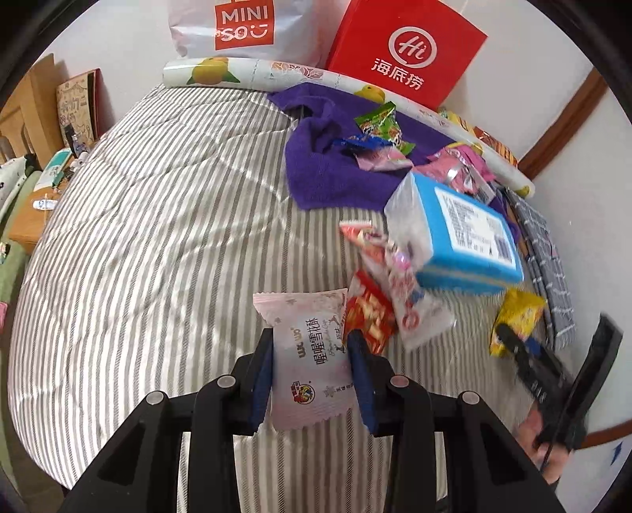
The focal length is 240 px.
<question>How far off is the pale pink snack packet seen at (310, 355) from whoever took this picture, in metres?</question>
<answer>0.109 metres</answer>
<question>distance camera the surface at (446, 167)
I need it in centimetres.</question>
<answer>23.8 centimetres</answer>
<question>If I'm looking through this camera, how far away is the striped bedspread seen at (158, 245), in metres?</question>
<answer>0.158 metres</answer>
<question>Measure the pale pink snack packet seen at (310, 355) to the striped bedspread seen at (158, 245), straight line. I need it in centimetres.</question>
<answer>14.0 centimetres</answer>
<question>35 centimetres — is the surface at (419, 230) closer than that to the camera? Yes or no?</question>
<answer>Yes</answer>
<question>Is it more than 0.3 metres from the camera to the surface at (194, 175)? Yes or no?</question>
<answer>No</answer>
